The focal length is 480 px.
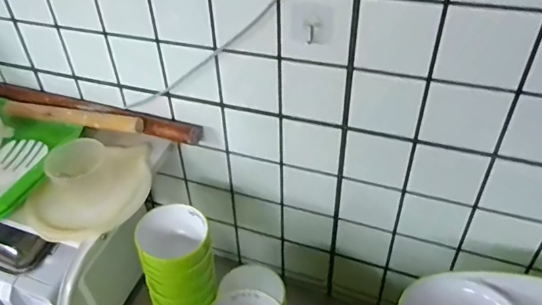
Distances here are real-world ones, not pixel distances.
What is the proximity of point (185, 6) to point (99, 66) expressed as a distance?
0.792 feet

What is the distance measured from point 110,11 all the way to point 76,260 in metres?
0.394

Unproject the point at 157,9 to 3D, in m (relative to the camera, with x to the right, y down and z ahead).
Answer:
(-0.173, -0.217, 0.720)

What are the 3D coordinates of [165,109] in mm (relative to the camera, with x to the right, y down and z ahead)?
(-191, -76, 847)

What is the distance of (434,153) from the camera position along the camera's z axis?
28.50 inches

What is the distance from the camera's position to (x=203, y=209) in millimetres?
1155

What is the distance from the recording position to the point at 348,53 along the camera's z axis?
0.657 meters

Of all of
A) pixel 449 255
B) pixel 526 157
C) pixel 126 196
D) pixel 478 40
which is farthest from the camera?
pixel 449 255

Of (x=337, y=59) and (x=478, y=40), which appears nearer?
(x=478, y=40)

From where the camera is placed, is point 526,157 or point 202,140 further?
point 202,140

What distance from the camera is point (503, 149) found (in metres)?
0.672

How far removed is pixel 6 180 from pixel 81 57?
25.4 cm

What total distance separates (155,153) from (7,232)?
0.281 m

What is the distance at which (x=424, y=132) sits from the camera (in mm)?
692

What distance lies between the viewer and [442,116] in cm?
67.0

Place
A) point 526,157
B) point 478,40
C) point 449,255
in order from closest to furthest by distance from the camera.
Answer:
point 478,40 < point 526,157 < point 449,255

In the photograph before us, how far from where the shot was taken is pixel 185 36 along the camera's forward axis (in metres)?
0.729

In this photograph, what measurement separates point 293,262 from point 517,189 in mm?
461

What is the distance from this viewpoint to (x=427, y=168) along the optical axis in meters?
0.743

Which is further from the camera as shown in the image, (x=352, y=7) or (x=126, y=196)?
(x=126, y=196)

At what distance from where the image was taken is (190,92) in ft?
2.599

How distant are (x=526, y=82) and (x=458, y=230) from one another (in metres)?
0.278

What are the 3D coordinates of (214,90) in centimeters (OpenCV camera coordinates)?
(-9.2, -9.9, 77.0)
